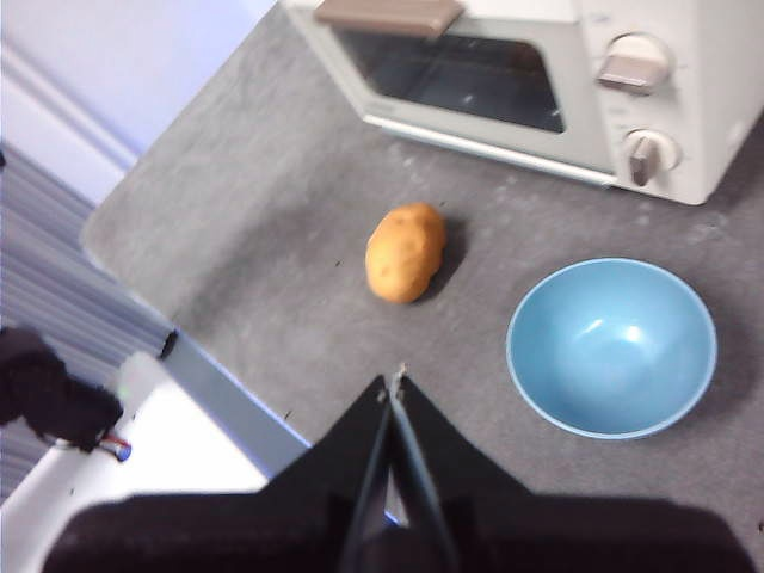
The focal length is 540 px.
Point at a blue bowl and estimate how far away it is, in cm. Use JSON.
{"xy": [611, 339], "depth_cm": 38.8}
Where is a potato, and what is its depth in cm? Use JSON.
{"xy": [404, 247], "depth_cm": 44.9}
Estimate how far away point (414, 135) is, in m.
0.559
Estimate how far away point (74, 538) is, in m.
0.053
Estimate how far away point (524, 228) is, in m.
0.473
